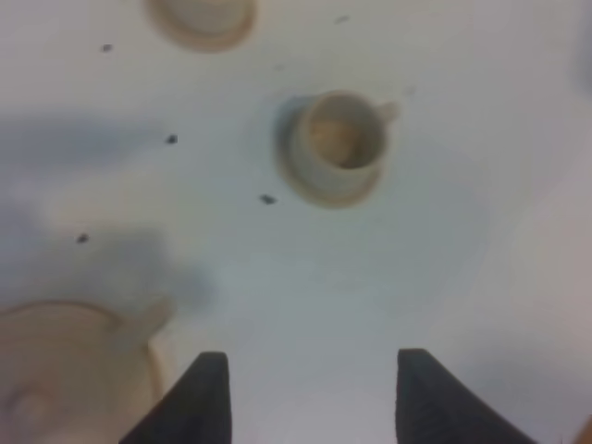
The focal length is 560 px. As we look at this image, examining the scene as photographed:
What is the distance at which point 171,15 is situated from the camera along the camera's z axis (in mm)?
376

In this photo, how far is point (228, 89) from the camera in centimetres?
37.6

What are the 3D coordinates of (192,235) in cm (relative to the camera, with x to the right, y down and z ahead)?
(-6.3, 1.0, 34.6)

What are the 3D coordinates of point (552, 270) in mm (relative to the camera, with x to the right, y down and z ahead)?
(181, 36, 400)

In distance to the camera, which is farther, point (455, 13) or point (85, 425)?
point (455, 13)

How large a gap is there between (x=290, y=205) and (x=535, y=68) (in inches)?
9.03

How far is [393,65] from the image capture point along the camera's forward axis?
0.412 meters

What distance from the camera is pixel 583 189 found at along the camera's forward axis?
422 millimetres

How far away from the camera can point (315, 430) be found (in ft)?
1.074

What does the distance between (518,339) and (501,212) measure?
8.9 cm

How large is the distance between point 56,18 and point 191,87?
93mm

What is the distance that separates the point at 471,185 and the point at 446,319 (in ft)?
0.323

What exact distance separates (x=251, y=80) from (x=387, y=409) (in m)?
0.230

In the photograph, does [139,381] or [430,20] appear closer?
[139,381]

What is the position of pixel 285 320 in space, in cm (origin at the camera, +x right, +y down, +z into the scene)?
(-0.6, 6.2, 34.4)

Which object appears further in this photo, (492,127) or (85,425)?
(492,127)

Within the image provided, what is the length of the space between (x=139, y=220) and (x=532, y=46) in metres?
0.328

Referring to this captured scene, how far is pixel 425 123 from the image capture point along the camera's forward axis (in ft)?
1.331

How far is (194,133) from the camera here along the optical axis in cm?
36.3

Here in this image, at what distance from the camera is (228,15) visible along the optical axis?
0.380 meters

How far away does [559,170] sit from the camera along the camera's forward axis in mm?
421
